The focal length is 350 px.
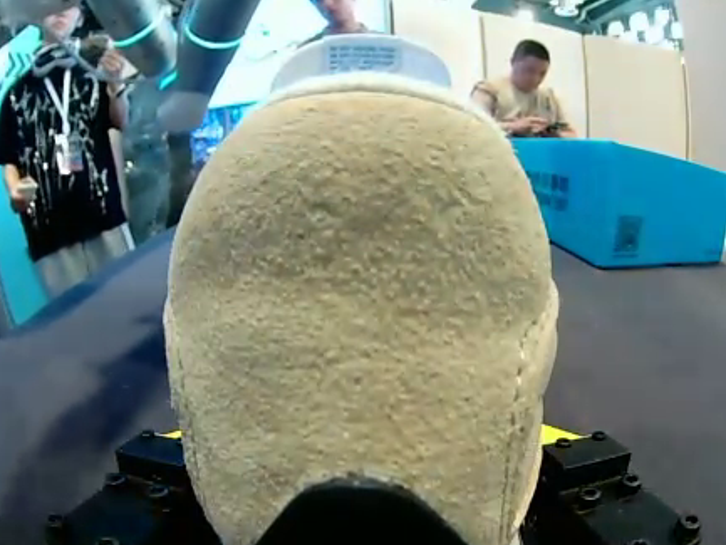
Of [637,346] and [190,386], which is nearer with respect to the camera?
[190,386]

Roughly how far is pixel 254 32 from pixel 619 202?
1.847 m

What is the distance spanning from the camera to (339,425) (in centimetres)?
4.8

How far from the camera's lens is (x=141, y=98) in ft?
6.126

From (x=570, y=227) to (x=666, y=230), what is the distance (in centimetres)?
13.3

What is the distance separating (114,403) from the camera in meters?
0.155

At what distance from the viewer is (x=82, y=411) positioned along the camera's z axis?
0.144 m

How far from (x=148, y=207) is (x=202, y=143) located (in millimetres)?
584

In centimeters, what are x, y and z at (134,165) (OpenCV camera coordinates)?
(-157.7, -75.7, 199.4)

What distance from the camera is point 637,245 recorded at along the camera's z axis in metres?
0.318

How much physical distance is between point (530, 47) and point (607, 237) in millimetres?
1385

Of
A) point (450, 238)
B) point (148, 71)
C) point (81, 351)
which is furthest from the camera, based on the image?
point (148, 71)

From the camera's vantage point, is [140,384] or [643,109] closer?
[140,384]

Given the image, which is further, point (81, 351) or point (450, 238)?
point (81, 351)

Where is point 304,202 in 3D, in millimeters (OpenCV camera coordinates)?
(-9, -10, 50)

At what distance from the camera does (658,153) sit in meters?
0.280

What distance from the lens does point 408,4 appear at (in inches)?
61.12

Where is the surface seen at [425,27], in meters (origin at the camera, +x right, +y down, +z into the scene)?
(0.337, -1.396, 1.634)

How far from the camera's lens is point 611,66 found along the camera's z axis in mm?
1669

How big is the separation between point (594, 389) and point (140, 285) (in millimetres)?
422

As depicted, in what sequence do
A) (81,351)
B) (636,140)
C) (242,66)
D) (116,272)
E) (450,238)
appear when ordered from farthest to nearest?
(636,140) → (242,66) → (116,272) → (81,351) → (450,238)

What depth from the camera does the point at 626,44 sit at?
4.881 feet
